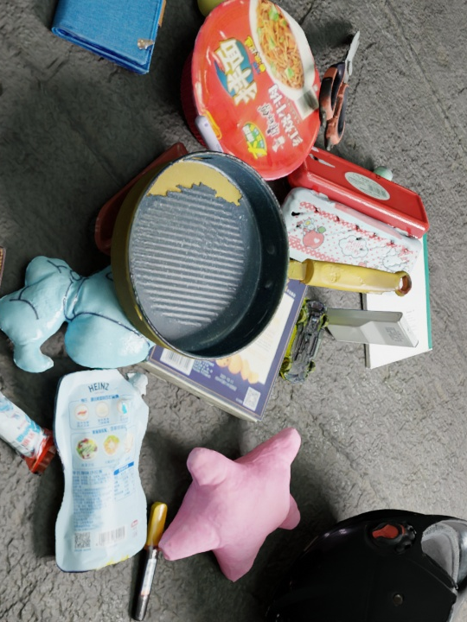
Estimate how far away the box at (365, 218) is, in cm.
96.0
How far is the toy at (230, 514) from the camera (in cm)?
86.8
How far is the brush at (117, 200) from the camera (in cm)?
78.5
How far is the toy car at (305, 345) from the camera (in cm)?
96.0
